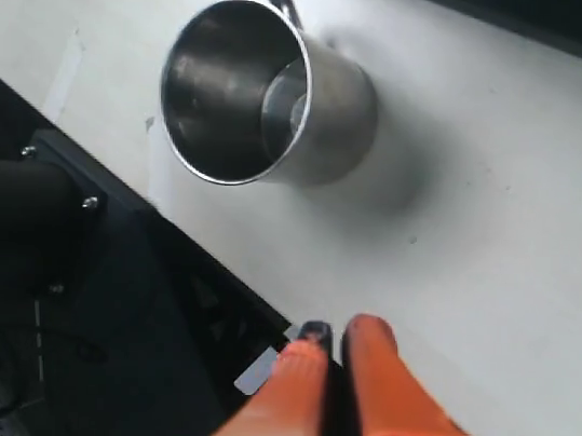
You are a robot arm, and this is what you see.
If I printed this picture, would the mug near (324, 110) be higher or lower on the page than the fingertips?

In the picture, the mug near (324, 110) appears higher than the fingertips.

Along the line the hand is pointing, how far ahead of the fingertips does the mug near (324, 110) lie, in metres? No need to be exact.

It's 0.14m.

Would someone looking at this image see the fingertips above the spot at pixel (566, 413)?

Yes.

